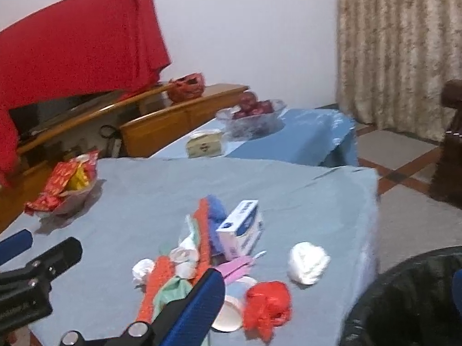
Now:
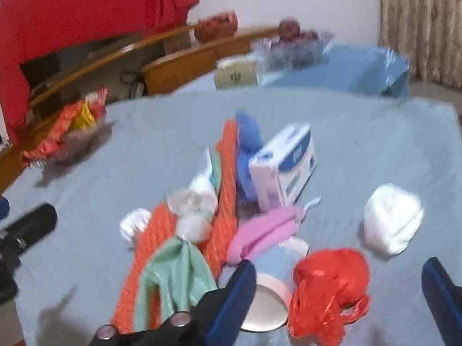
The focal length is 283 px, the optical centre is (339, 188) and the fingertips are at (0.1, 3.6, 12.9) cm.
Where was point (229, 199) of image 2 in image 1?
[206, 252]
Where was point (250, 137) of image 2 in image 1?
[217, 211]
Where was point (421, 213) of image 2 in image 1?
[327, 258]
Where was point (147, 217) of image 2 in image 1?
[152, 264]
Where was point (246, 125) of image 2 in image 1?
[214, 203]
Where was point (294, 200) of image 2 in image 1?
[248, 252]
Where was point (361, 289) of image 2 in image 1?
[285, 305]
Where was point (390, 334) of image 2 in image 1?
[302, 331]
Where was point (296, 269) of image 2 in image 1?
[247, 294]
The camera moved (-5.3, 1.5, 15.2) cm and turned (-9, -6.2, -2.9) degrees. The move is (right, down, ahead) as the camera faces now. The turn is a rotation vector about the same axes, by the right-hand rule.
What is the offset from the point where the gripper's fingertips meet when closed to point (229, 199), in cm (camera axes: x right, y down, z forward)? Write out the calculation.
In image 1: (206, 252)
Lens distortion: too large to triangulate
Depth by eye ≈ 25.8 cm
Right of the camera ≈ -10.5 cm
Down from the camera ≈ 1.1 cm
Offset = (right, down, depth) − fingertips = (-10.5, 1.1, 25.8) − (0.1, 3.6, 12.9) = (-10.6, -2.5, 12.9) cm
Would the fingertips close on that exact spot? no
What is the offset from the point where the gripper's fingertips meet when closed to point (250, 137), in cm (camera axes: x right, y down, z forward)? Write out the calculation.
In image 1: (217, 211)
Lens distortion: too large to triangulate
Depth by eye ≈ 27.9 cm
Right of the camera ≈ -9.2 cm
Down from the camera ≈ -5.3 cm
Offset = (right, down, depth) − fingertips = (-9.2, -5.3, 27.9) − (0.1, 3.6, 12.9) = (-9.3, -8.9, 15.0) cm
Would the fingertips close on that exact spot? no
